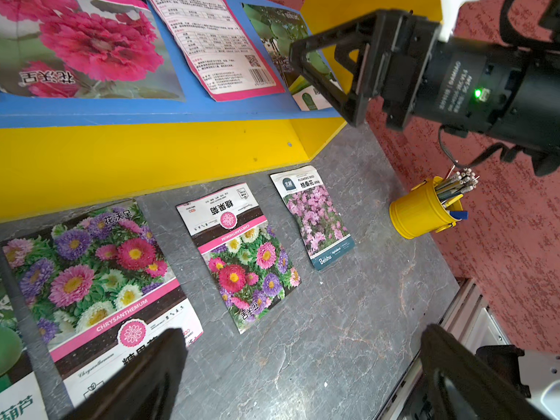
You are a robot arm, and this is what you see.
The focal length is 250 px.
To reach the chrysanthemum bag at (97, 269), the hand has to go left.
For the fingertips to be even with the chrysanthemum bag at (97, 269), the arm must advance 13.4 cm.
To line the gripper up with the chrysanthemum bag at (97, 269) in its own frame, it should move 21.1 cm left and 8.8 cm down.
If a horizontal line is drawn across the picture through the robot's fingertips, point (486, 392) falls below it.
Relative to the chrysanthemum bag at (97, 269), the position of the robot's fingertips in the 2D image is lower.
